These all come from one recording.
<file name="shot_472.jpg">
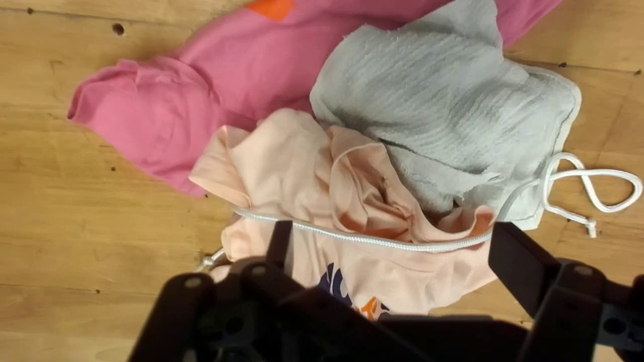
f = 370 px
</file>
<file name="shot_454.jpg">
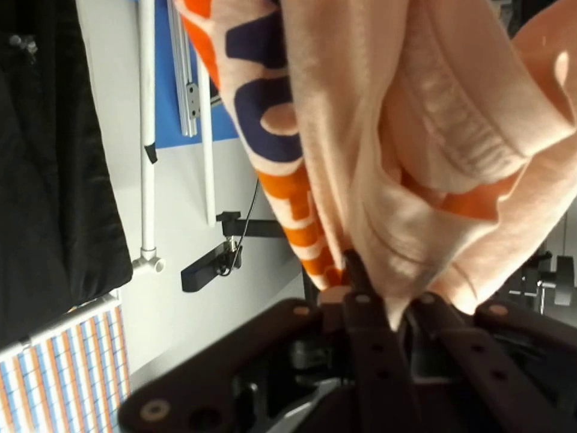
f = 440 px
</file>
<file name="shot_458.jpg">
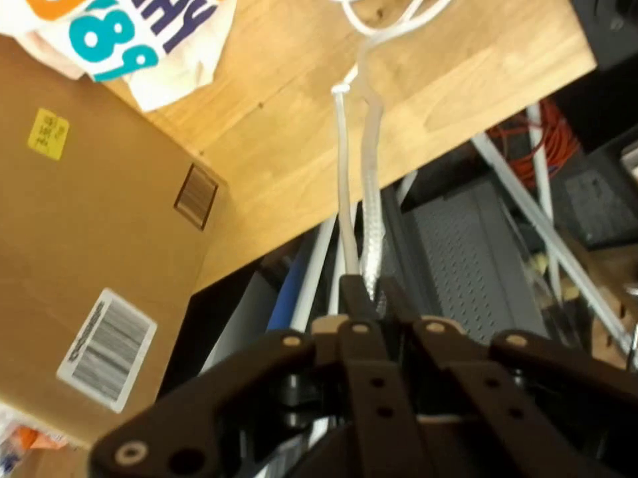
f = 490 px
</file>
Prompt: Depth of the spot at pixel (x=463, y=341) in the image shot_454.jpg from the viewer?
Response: 99 mm

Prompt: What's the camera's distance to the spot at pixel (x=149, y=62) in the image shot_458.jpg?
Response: 362 mm

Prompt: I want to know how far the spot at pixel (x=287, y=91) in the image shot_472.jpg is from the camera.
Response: 327 mm

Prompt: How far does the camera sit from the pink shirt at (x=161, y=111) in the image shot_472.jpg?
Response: 337 mm

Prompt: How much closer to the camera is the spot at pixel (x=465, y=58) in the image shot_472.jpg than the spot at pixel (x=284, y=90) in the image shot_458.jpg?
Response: 186 mm

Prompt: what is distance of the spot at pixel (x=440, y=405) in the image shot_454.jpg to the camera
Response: 88 mm

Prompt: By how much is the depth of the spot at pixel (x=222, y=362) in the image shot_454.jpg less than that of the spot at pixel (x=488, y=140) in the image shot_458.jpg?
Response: 1284 mm

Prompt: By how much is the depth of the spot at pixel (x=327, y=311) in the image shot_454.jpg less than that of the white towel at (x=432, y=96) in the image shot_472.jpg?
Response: 149 mm

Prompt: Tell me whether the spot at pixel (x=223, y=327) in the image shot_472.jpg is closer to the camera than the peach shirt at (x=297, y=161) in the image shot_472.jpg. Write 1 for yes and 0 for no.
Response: 1

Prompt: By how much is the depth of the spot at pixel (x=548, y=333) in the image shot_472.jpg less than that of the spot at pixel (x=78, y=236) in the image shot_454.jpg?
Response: 821 mm

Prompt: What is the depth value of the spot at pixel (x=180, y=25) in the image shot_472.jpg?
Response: 308 mm

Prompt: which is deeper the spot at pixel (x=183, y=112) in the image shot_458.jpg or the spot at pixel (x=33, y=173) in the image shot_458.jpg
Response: The spot at pixel (x=183, y=112) in the image shot_458.jpg

